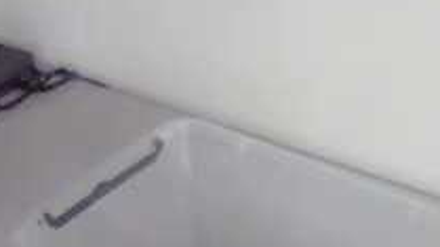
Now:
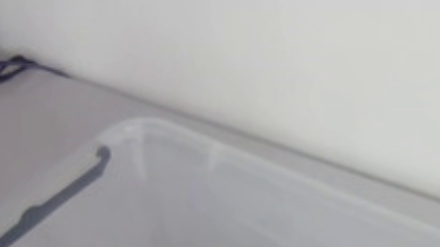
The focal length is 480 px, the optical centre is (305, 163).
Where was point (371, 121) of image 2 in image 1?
[371, 126]
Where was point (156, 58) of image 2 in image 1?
[189, 72]
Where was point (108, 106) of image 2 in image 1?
[147, 113]
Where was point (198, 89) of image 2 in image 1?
[226, 99]
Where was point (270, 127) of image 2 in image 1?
[287, 132]
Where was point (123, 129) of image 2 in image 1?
[173, 126]
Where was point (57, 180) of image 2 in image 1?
[123, 163]
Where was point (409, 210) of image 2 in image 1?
[403, 201]
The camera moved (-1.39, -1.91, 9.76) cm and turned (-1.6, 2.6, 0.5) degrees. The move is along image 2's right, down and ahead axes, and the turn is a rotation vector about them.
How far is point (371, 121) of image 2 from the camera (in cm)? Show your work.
In image 1: (371, 126)
Lens distortion: small
With the camera's turn undone = (371, 126) rotated by (1.6, -2.6, -0.5) degrees = (349, 112)
Parallax in x = 349 − 371 = -22 px
Pixels from centre = 349 − 305 = 44 px
Depth = (focal length × move right − pixels from centre × move ahead) / parallax = (480 × (-1.39) − 44 × 9.76) / (-22) = (-667.2 − 429.44) / (-22) = -1096.64 / (-22) = 49.8 cm
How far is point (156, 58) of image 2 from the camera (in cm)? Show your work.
In image 1: (189, 72)
Lens distortion: too large to triangulate
Estimated depth ≈ 60.8 cm
